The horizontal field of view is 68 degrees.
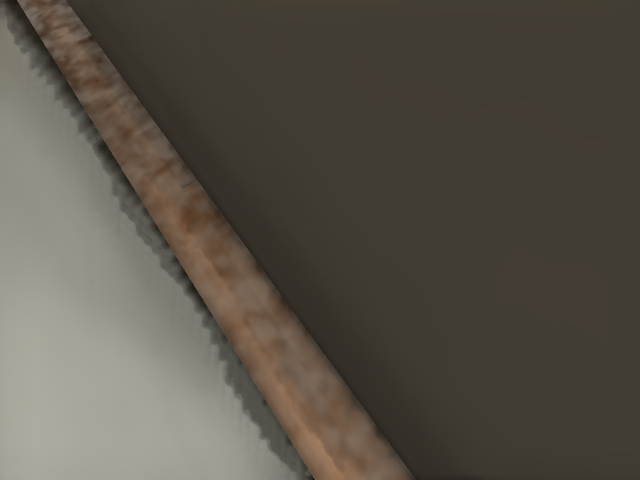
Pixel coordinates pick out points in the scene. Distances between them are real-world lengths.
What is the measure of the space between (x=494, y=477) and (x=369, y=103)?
190 millimetres

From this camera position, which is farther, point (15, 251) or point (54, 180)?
point (54, 180)

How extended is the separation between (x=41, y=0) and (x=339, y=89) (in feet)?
4.61

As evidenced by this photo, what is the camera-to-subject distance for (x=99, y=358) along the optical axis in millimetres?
164

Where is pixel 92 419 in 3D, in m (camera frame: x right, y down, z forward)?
(-0.062, 0.049, 0.130)

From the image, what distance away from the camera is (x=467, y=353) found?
0.15 meters

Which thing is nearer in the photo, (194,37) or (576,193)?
(576,193)

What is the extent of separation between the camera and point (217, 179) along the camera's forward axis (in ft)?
1.71

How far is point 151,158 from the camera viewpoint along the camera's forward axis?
2.900 feet

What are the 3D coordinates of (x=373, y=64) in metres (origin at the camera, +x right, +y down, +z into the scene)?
(0.011, -0.036, 0.098)

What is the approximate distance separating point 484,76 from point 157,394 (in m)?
0.18

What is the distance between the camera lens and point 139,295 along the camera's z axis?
11.69 inches

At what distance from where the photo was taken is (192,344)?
1.208 feet

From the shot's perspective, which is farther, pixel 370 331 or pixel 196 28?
pixel 370 331

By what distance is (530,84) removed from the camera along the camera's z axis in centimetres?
6.5

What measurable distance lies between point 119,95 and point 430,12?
1.04 m

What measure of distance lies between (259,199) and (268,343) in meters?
0.38

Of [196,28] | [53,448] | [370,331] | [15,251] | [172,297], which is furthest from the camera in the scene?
[172,297]

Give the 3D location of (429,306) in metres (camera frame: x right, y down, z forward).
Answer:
(0.036, 0.022, 0.157)

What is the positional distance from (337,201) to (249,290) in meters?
0.57

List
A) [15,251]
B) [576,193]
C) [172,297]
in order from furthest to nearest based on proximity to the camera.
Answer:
[172,297] → [15,251] → [576,193]

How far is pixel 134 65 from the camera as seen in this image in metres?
0.58

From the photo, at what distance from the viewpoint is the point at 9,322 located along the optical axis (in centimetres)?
12.1
